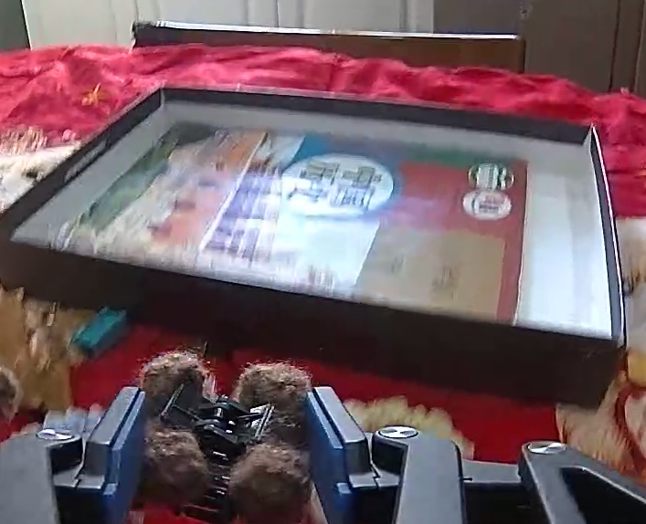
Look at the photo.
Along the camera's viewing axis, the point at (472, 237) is 15.0 in out.
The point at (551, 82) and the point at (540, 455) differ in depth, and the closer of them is the point at (540, 455).
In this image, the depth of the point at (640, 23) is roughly 48.7 in.
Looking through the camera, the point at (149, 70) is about 24.7 in away.
